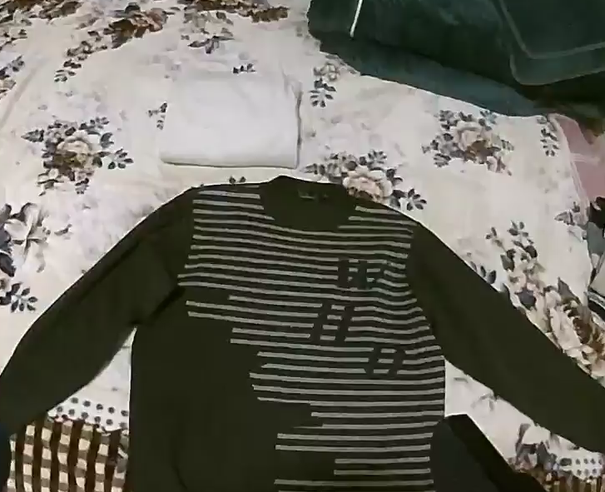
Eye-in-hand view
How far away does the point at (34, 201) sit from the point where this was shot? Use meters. 0.833 meters.
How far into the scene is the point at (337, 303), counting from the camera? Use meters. Its depth is about 0.817 meters.
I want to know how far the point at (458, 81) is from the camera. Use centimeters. Estimated at 112.1 centimeters.
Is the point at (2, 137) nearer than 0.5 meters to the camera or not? no
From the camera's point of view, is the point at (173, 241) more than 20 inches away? yes
